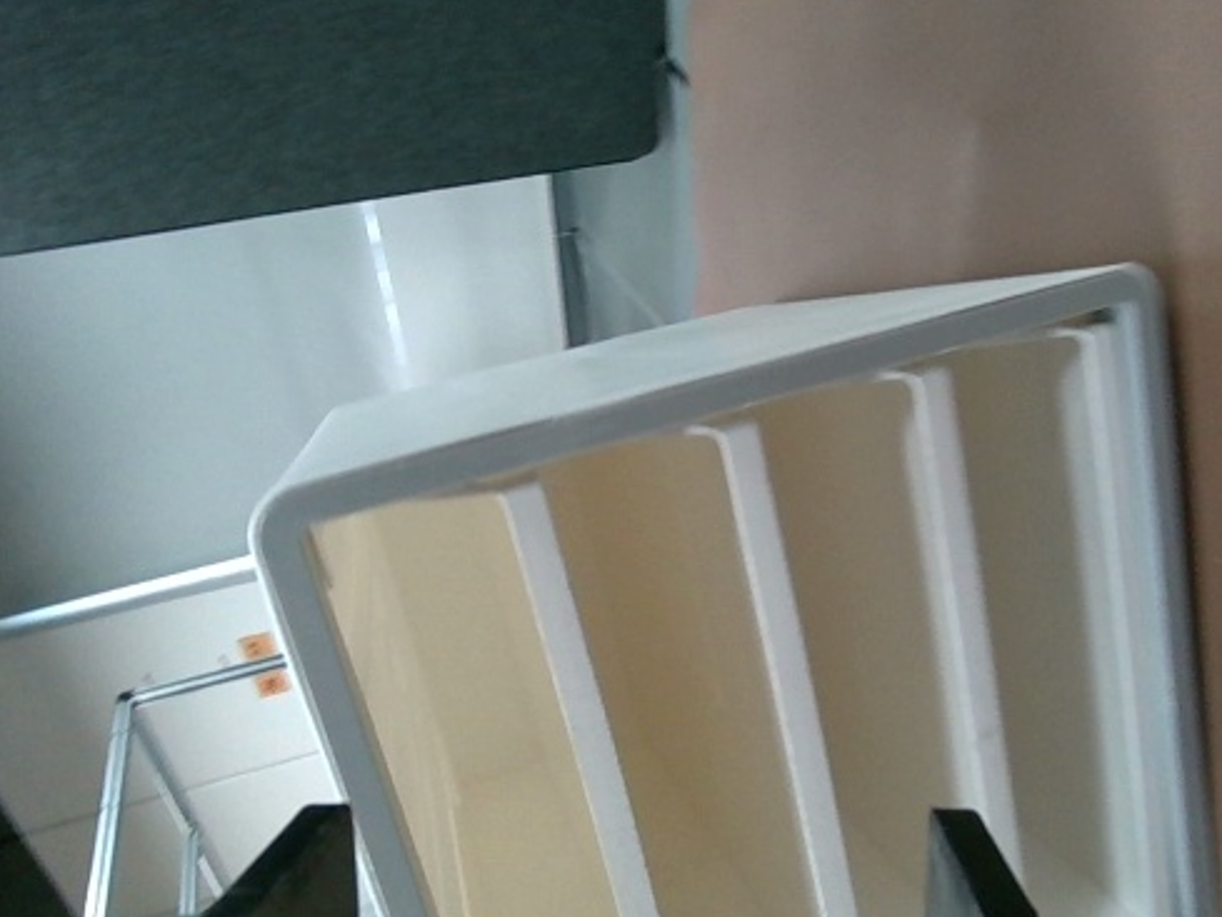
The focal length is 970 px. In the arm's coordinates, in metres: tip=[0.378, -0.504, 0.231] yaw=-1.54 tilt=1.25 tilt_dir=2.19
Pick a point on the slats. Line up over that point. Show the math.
Slats: at (770, 710)
Where the gripper would land: right of the picture
Offset right in the picture ≈ -0.100 m
Offset up in the picture ≈ -0.104 m
Picture right, in the arm's axes = (cos(yaw), sin(yaw)) = (cos(-1.54), sin(-1.54)) = (0.031, -1.000)
Picture up, in the arm's axes = (-sin(yaw), cos(yaw)) = (1.000, 0.031)
Move = offset right * picture right + offset up * picture up = -0.100 * (0.031, -1.000) + (-0.104) * (1.000, 0.031) = (-0.107, 0.097) m
New position = tip + move = (0.378, -0.504) + (-0.107, 0.097) = (0.271, -0.407) m
Distance to move = sqrt((-0.107)^2 + 0.097^2) = 0.144 m
Lined up before moving (within 0.02 m)? 0.144 >= 0.02, so no
